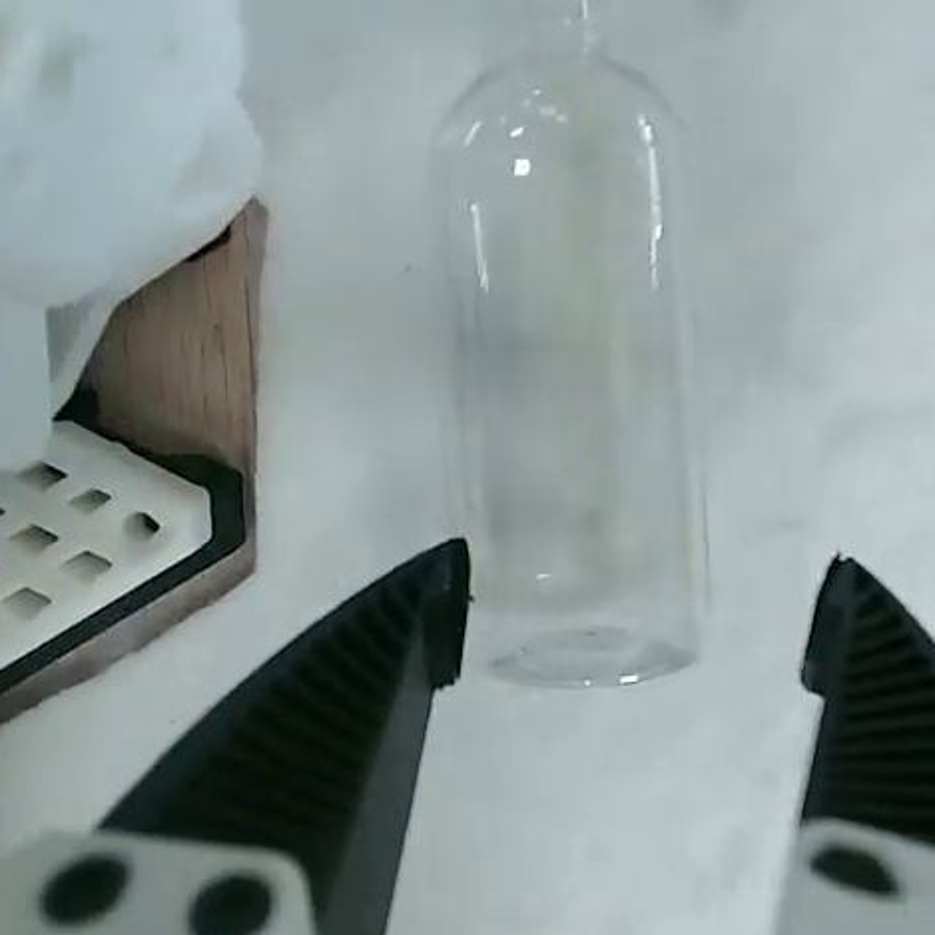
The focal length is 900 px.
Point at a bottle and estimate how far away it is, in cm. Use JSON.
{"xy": [575, 473], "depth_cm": 17.2}
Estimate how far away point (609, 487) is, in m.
0.17
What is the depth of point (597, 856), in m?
0.18
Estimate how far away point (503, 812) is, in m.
0.17
